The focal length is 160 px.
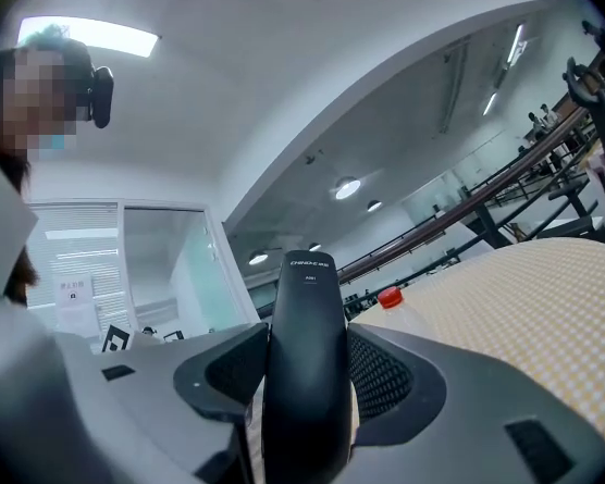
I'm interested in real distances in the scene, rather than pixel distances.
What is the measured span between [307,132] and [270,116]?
594 millimetres

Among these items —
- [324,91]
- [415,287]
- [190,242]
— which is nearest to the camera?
[415,287]

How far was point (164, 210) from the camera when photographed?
149.6cm

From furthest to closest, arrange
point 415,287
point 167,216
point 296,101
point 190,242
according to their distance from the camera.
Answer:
point 190,242
point 167,216
point 296,101
point 415,287

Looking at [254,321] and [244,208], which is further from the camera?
[244,208]

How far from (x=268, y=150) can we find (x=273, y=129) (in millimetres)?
232

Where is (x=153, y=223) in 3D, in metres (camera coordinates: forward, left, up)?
(1.389, 1.566, 0.199)

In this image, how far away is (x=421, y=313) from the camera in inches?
18.27

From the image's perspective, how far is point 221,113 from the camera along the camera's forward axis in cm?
188.5

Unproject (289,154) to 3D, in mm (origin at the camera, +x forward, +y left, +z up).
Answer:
(1461, 122, 831)

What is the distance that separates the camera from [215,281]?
1.749m

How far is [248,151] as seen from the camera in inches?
67.46

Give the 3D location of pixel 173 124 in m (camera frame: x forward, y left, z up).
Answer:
(1.632, 1.776, 1.617)

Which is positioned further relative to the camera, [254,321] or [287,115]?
[254,321]

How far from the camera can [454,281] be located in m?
0.507

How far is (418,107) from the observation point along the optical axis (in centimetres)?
292.5

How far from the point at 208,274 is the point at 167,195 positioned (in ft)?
3.492

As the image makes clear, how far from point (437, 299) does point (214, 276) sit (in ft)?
6.498

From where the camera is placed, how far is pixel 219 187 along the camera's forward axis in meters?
2.099

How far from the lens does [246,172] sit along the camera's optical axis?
1714 millimetres

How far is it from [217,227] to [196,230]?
263 millimetres

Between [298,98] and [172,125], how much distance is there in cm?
180.1

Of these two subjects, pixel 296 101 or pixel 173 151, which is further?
pixel 173 151
